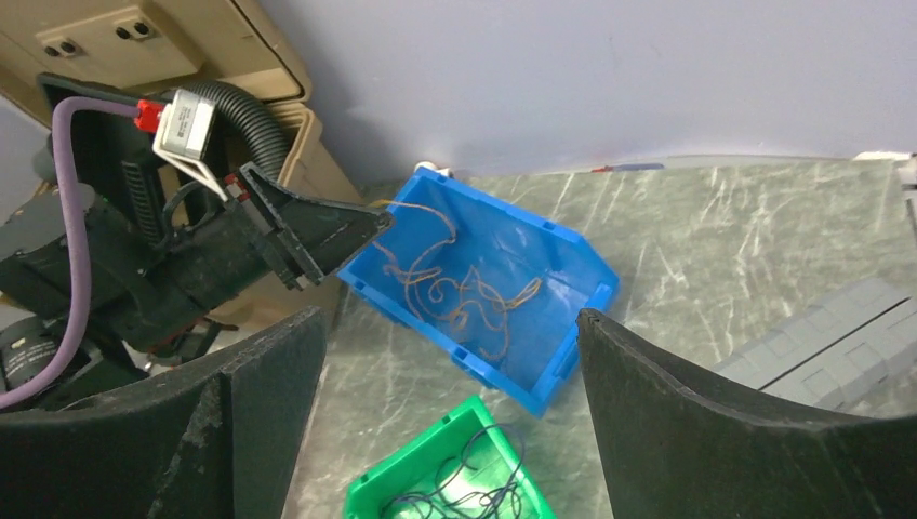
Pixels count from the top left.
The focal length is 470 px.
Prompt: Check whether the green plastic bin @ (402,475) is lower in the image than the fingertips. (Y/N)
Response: Y.

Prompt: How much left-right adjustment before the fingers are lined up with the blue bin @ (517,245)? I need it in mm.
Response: Lining my fingers up with the blue bin @ (517,245) takes a sideways move of 60 millimetres to the right.

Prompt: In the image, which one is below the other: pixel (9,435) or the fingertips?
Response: In the image, pixel (9,435) is below the fingertips.

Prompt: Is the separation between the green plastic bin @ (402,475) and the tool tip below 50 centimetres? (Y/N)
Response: Y.

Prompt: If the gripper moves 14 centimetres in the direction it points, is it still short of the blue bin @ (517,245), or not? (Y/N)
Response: Y.

